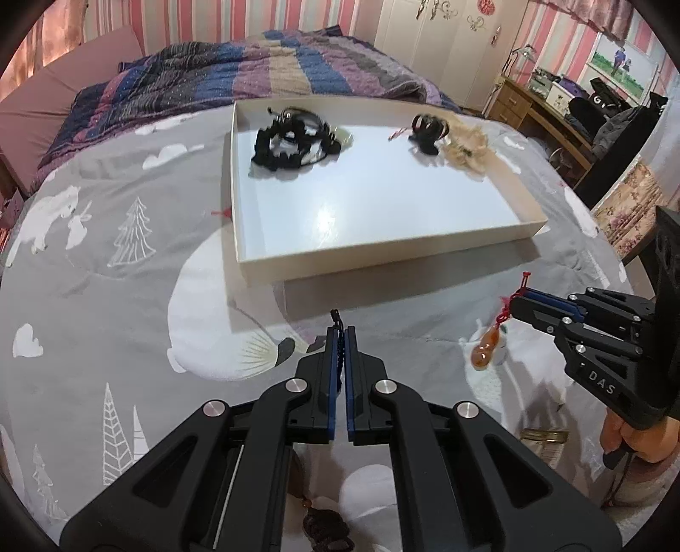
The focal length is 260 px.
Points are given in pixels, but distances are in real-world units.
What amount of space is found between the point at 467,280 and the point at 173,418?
24.6 centimetres

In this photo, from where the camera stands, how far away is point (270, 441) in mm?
48

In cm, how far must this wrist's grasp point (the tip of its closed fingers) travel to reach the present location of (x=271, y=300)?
6.4

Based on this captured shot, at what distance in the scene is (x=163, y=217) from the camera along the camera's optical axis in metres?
0.193

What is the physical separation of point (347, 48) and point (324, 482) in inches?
83.15

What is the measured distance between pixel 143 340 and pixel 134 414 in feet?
0.176

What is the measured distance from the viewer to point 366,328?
0.572 feet

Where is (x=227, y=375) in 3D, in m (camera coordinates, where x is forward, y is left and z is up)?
(0.143, 0.069, -0.065)

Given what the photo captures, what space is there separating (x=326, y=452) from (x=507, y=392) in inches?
5.70

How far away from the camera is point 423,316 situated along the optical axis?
185 mm

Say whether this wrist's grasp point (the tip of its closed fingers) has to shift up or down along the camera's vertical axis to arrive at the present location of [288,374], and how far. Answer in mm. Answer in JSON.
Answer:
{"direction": "down", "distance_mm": 29}

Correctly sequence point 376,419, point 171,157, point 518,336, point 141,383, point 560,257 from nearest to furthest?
point 376,419, point 141,383, point 518,336, point 171,157, point 560,257

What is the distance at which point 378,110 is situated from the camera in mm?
310

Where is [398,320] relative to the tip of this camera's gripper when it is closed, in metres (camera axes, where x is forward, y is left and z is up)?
(0.050, -0.042, 0.000)

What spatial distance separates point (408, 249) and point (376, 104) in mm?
241

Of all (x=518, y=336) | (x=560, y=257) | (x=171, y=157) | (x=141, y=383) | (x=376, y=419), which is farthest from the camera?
(x=560, y=257)

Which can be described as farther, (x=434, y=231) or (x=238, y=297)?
(x=434, y=231)

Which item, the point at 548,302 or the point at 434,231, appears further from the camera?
the point at 434,231

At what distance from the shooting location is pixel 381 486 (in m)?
0.120

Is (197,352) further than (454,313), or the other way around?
(454,313)

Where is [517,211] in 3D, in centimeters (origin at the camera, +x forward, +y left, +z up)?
(27.4, -22.8, 7.6)

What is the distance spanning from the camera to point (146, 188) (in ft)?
0.680

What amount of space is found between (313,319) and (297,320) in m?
0.010

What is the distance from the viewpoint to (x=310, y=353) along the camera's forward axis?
0.524ft

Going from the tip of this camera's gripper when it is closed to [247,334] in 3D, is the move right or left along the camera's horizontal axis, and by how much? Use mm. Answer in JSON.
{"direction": "left", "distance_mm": 59}

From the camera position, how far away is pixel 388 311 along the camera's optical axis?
182mm

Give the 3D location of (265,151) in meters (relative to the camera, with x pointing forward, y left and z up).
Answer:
(0.228, 0.071, 0.115)
